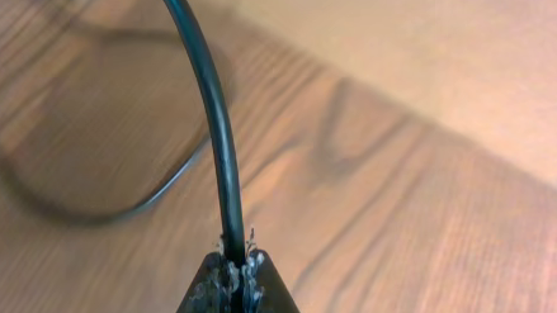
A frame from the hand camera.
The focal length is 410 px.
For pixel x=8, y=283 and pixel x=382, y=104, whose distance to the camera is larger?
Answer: Pixel x=382, y=104
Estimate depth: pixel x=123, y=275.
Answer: About 270 millimetres
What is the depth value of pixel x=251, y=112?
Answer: About 340 millimetres
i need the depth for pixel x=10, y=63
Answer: About 314 millimetres
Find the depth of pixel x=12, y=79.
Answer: About 309 millimetres
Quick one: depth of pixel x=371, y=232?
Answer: About 319 millimetres
